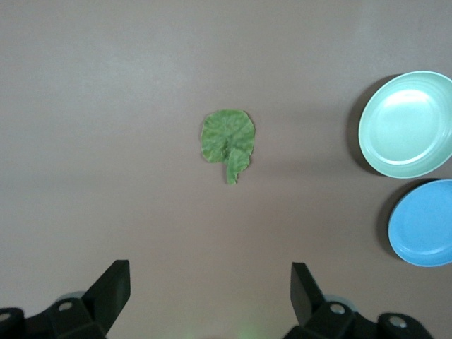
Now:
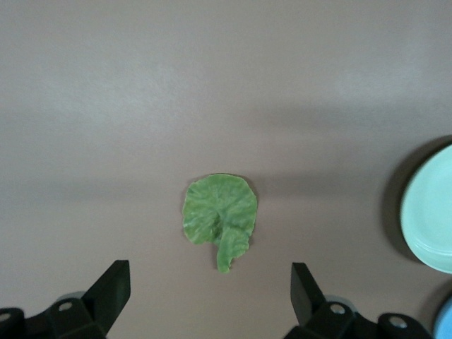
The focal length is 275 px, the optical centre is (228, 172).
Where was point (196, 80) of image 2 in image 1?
[208, 40]
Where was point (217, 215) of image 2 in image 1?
[226, 140]
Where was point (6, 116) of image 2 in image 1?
[74, 70]
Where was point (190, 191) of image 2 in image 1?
[206, 122]
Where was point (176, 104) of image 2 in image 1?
[195, 57]
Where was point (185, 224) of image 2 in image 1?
[202, 148]
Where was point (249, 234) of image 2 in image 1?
[249, 153]
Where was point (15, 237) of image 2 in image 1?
[79, 162]
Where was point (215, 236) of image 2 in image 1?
[224, 157]
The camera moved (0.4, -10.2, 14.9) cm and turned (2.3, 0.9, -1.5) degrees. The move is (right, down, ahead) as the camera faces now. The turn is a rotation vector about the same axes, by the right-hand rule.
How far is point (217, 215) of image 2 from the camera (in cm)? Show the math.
Match in image 1: (226, 140)
Lens distortion: small
With the camera's turn undone = (226, 140) rotated by (-2.3, -0.9, 1.5) degrees = (222, 151)
Parallax in y = 151 − 215 = -64 px
Pixels from centre = 151 − 172 = -21 px
Depth = (focal length × move down − pixels from centre × move ahead) ÷ parallax = (275 × (-10.2) − (-21) × 14.9) ÷ (-64) = (-2805 − (-312.9)) ÷ (-64) = -2492.1 ÷ (-64) = 38.9 cm
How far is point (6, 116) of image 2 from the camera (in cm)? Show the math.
Match in image 1: (74, 70)
Lens distortion: small
With the camera's turn undone = (74, 70) rotated by (-2.3, -0.9, 1.5) degrees = (73, 78)
Parallax in x = 73 − 6 = 67 px
Pixels from centre = 73 − 228 = -155 px
Depth = (focal length × move right − pixels from centre × move ahead) ÷ parallax = (275 × 0.4 − (-155) × 14.9) ÷ 67 = (110 − (-2309.5)) ÷ 67 = 2419.5 ÷ 67 = 36.1 cm
